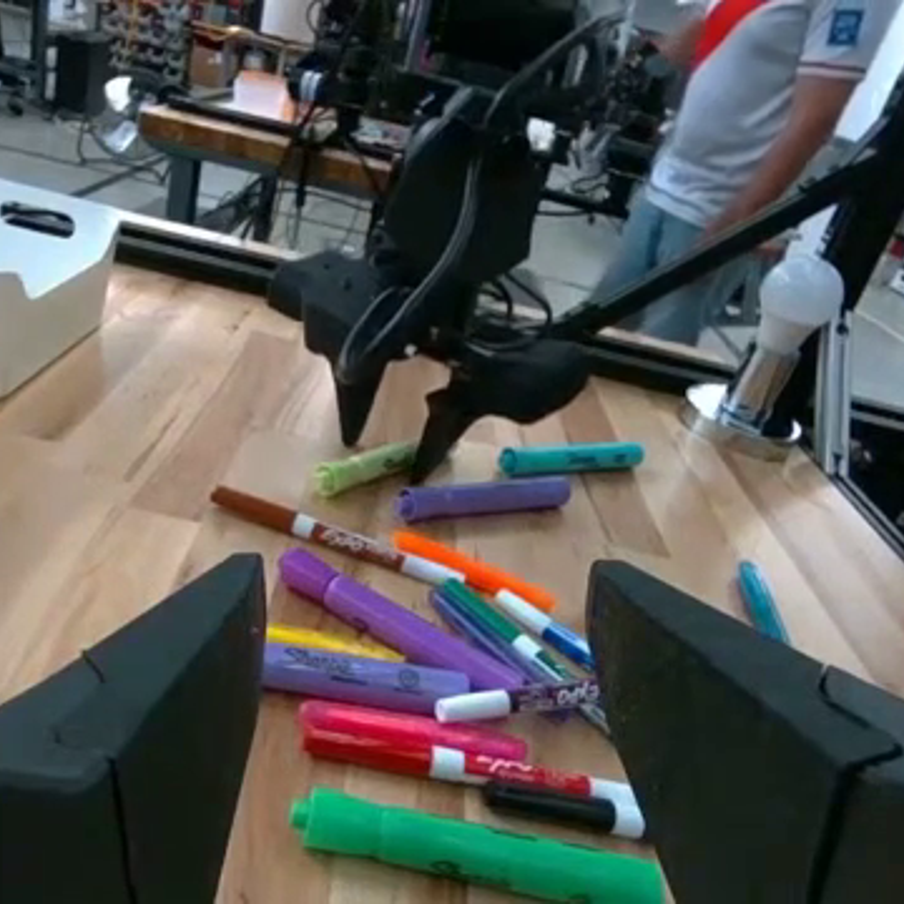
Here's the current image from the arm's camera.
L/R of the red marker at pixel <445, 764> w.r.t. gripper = right
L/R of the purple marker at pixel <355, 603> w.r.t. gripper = left
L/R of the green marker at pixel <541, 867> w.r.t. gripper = right
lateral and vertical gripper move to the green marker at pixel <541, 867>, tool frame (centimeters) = right by 4 / down by 15
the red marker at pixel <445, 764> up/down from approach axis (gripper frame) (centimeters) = down by 15
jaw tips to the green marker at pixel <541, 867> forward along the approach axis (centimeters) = 10
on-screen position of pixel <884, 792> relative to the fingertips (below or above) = below
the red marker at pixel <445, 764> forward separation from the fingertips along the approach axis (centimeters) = 14
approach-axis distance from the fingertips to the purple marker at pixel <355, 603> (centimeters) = 22
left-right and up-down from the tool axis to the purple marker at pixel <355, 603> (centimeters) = left by 2 / down by 13
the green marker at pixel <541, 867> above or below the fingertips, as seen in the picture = below
